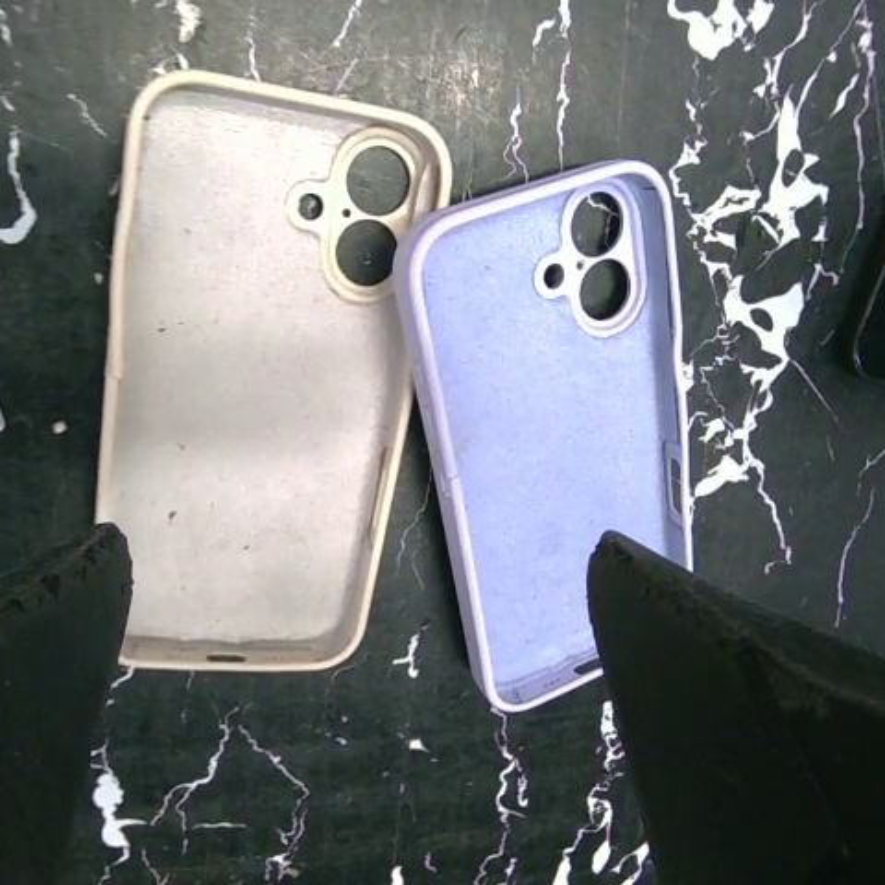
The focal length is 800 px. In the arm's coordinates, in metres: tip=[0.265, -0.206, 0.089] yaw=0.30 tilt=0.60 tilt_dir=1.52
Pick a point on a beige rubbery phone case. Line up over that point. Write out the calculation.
Beige rubbery phone case: pixel (255, 413)
Spot straight below the gripper: (300, 437)
Offset right in the picture ≈ -0.012 m
Offset up in the picture ≈ 0.008 m
Picture right, in the arm's axes = (cos(yaw), sin(yaw)) = (cos(0.30), sin(0.30)) = (0.955, 0.296)
Picture up, in the arm's axes = (-sin(yaw), cos(yaw)) = (-0.296, 0.955)
Move = offset right × picture right + offset up × picture up = -0.012 × (0.955, 0.296) + 0.008 × (-0.296, 0.955) = (-0.014, 0.004) m
New position = tip + move = (0.265, -0.206) + (-0.014, 0.004) = (0.251, -0.202) m
Distance to move = √((-0.014)² + 0.004²) = 0.015 m
Lined up to begin with (within 0.02 m)? 0.015 < 0.02, so yes
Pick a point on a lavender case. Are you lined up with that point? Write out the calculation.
Lavender case: pixel (548, 391)
Spot straight below the gripper: (300, 437)
Offset right in the picture ≈ 0.065 m
Offset up in the picture ≈ 0.011 m
Picture right, in the arm's axes = (cos(yaw), sin(yaw)) = (cos(0.30), sin(0.30)) = (0.955, 0.296)
Picture up, in the arm's axes = (-sin(yaw), cos(yaw)) = (-0.296, 0.955)
Move = offset right × picture right + offset up × picture up = 0.065 × (0.955, 0.296) + 0.011 × (-0.296, 0.955) = (0.059, 0.030) m
New position = tip + move = (0.265, -0.206) + (0.059, 0.030) = (0.324, -0.176) m
Distance to move = √(0.059² + 0.030²) = 0.066 m
Lined up (within 0.02 m)? 0.066 ≥ 0.02, so no
